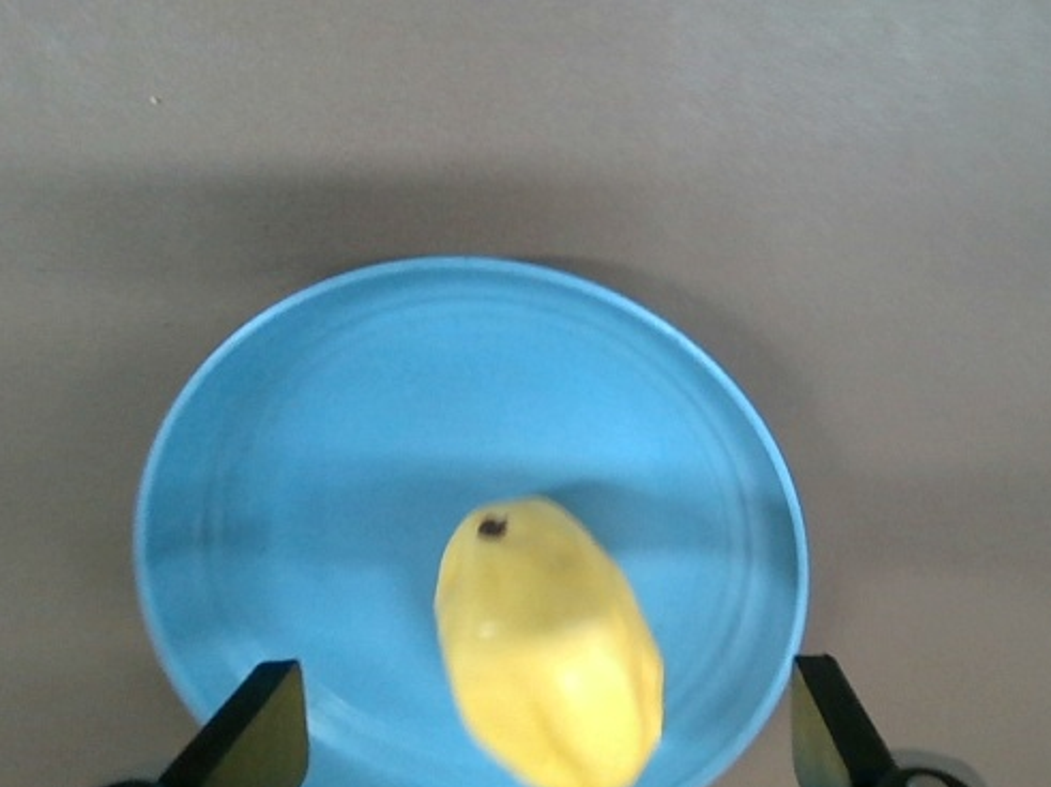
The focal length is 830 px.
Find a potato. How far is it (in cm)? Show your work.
Pixel: (549, 644)
Opposite edges: (450, 686), (645, 621)
Span in the image = √((645 − 450)² + (686 − 621)²) = 206 px
Physical span ≈ 5.6 cm
Depth = focal length × physical span / span in the image = 830 × 5.6 / 206 = 22.6 cm
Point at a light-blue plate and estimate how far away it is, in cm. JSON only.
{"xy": [279, 501], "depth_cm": 25.5}
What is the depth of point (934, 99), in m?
0.225
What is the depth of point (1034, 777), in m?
0.282
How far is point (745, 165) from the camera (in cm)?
23.1
